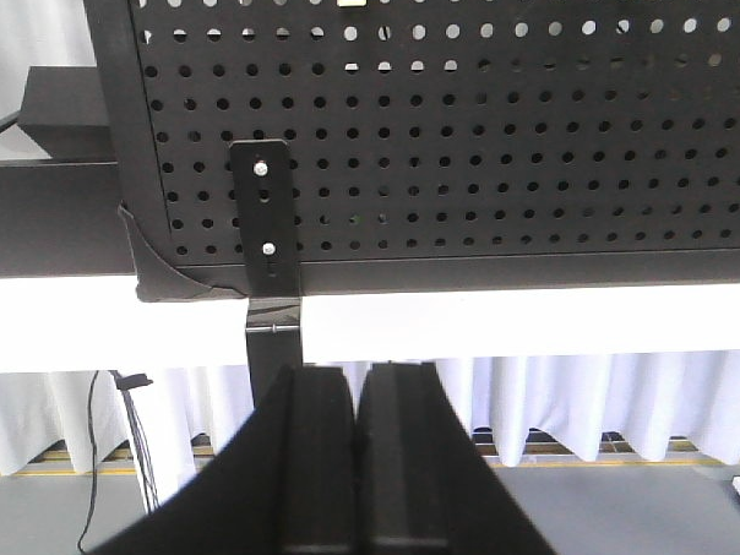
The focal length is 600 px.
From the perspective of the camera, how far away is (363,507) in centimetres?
7.8

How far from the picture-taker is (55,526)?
1198 mm

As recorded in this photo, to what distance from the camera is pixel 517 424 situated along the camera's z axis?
1.297 metres

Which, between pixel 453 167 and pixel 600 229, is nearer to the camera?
pixel 453 167

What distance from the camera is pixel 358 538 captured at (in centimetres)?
7.3

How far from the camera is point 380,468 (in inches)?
3.31

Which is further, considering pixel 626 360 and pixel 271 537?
pixel 626 360

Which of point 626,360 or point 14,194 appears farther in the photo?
point 626,360

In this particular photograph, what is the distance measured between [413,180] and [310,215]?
60 mm

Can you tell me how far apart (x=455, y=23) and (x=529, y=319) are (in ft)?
0.555

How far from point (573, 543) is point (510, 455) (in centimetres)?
20.8

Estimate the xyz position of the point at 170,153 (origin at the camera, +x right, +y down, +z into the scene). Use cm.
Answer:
(-10.3, -6.4, 31.1)

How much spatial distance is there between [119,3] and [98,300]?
0.561 feet

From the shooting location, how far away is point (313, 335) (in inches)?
13.48

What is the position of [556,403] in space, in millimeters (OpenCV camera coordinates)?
(398, 269, 1323)

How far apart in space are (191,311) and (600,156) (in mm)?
244

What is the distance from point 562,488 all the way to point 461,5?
4.017 feet

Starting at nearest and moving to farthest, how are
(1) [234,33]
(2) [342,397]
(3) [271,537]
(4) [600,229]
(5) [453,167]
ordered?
(3) [271,537], (2) [342,397], (1) [234,33], (5) [453,167], (4) [600,229]

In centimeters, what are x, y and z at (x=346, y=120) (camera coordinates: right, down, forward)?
(-1.2, -8.1, 31.1)

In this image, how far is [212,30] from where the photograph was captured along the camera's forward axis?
28.1 cm

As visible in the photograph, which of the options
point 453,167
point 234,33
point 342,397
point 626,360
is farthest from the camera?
point 626,360

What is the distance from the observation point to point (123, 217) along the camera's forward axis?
12.88 inches

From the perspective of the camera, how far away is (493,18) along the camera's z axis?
29.1cm
